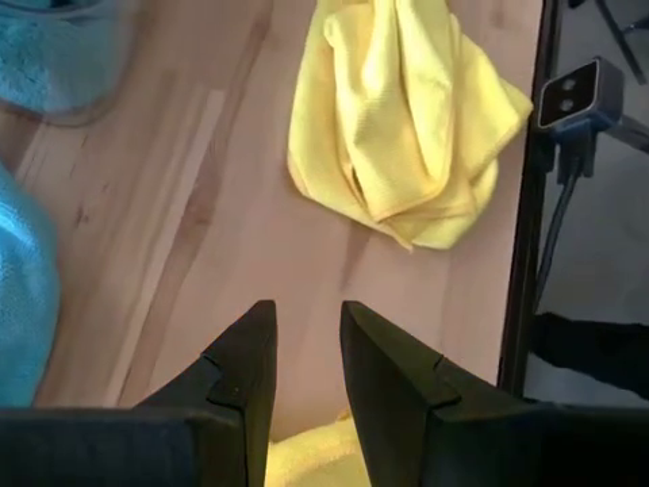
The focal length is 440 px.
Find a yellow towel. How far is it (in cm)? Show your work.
Location: (410, 114)
Edge pixels: (302, 66), (496, 156)
Apparent size = sqrt((496 - 302)^2 + (156 - 66)^2) = 214 px
Physical size: about 14.1 cm
Distance from the camera = focal length * physical size / apparent size = 440 * 14.1 / 214 = 29.0 cm
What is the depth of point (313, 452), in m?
0.209
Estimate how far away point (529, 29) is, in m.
0.363
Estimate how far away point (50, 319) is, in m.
0.201
